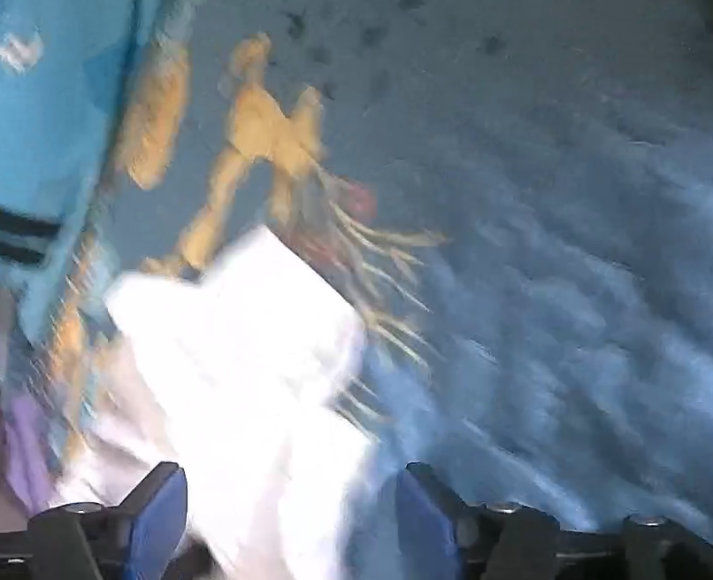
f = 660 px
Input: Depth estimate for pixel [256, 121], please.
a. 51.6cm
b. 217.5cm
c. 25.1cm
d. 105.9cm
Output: c. 25.1cm
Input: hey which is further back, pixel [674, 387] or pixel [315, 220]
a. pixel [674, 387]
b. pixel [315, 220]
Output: b. pixel [315, 220]
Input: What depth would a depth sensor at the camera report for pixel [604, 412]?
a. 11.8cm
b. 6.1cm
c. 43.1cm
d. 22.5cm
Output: a. 11.8cm
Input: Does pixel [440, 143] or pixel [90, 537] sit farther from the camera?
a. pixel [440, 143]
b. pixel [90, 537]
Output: a. pixel [440, 143]
